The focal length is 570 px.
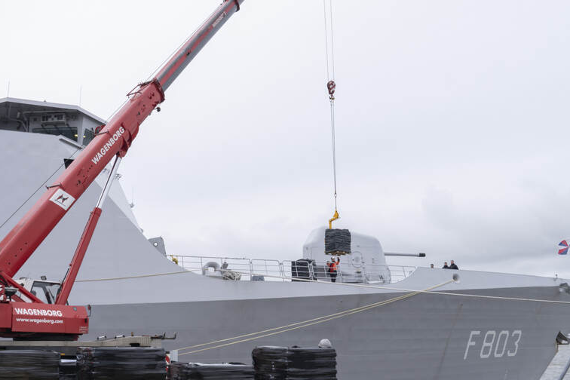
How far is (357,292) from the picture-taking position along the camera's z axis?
14.1 meters

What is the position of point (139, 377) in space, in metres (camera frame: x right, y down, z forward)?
(-1.29, 1.65, 4.91)

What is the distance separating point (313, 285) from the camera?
14099 mm

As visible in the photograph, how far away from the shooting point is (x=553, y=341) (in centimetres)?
1704

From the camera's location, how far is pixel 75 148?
1537cm

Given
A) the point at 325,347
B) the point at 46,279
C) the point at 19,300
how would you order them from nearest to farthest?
the point at 325,347 < the point at 19,300 < the point at 46,279

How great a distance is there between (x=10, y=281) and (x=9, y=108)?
876 centimetres

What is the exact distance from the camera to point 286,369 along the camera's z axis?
217 inches

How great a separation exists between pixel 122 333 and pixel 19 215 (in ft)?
13.1

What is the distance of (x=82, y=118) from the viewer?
677 inches

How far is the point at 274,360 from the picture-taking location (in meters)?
5.66

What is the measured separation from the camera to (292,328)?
45.8 ft

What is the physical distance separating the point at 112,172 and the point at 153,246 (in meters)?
2.81

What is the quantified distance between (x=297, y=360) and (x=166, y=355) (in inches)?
50.8

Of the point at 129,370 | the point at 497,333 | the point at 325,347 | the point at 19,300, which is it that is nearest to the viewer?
the point at 129,370

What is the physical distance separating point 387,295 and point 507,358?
4588 millimetres

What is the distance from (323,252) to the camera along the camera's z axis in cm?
1741

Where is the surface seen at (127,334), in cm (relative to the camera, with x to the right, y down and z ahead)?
(-373, 343, 1321)

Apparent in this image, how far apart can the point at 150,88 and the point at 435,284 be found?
335 inches

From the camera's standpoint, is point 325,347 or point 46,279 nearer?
point 325,347

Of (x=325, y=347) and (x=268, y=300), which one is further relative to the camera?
(x=268, y=300)

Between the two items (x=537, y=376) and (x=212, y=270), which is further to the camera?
(x=537, y=376)

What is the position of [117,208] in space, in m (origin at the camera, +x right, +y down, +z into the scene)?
(-4.18, 0.47, 13.97)
